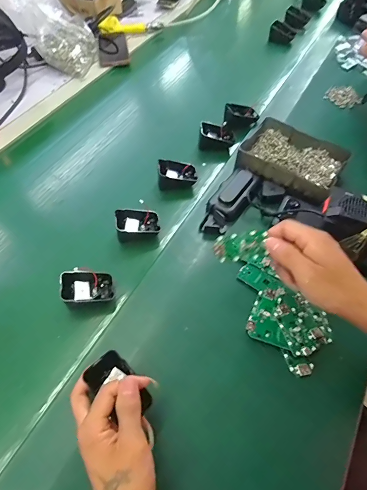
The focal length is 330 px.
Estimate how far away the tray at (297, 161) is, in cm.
56.5
